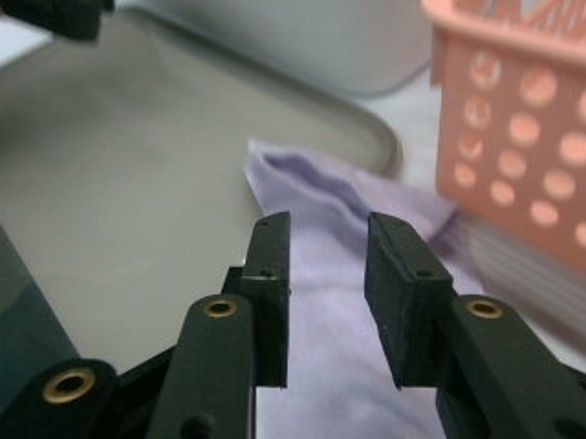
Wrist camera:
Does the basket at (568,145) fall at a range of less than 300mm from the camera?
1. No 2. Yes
2
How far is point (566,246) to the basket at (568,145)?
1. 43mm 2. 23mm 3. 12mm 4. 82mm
1
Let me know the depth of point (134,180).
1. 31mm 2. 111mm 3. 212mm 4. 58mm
3
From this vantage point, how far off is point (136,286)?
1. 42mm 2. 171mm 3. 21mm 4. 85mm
2
